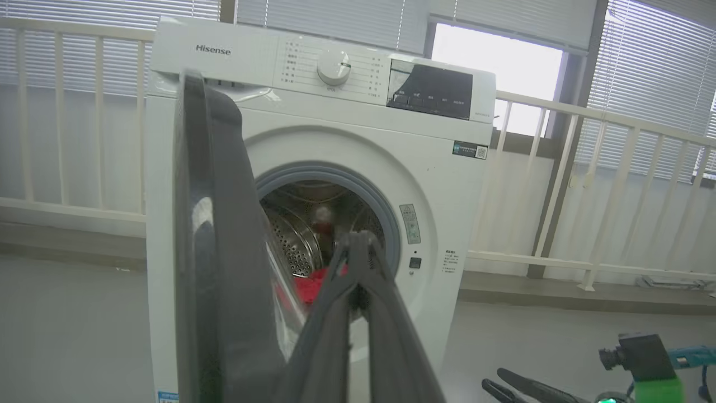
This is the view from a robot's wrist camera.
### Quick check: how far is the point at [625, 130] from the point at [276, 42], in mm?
About 1793 mm.

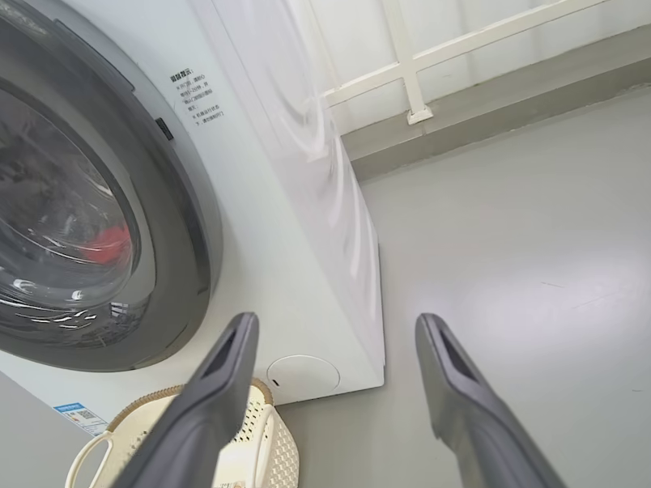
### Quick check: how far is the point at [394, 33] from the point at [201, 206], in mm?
About 1062 mm.

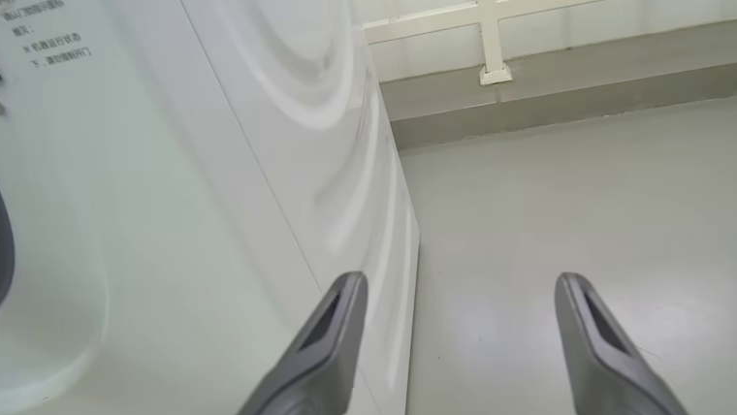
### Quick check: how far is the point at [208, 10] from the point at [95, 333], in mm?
About 234 mm.

